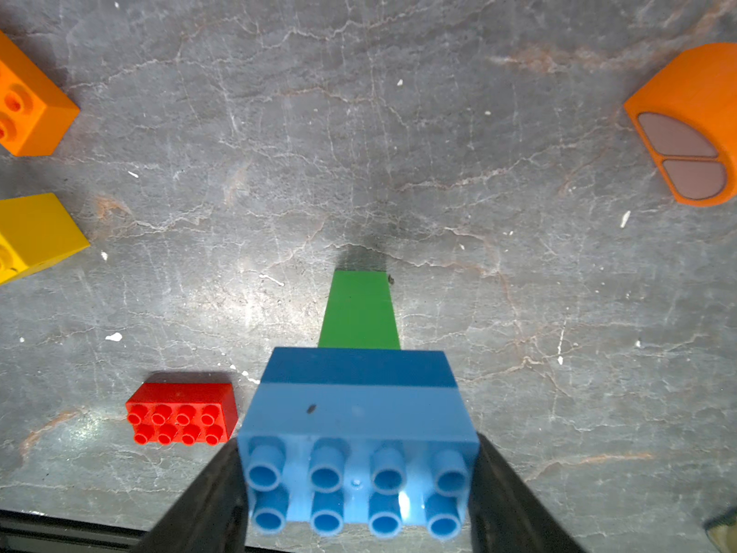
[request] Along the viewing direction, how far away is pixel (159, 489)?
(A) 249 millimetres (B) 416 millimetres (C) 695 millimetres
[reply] (A)
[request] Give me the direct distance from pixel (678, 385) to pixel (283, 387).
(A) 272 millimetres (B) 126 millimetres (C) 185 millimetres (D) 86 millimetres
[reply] (A)
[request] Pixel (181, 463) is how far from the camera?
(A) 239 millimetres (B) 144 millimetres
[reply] (A)
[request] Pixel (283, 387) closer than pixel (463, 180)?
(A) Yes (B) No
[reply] (A)
